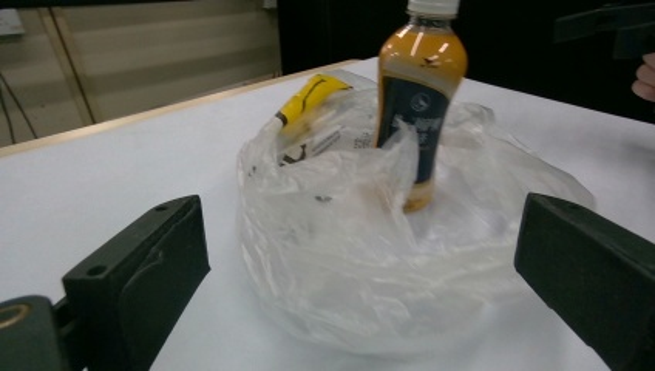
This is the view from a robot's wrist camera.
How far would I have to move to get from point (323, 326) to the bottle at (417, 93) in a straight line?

6.3 in

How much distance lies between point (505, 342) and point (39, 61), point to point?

60.9 in

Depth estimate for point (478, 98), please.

21.3 in

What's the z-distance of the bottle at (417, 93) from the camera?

8.9 in

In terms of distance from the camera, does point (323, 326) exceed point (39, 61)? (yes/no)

no

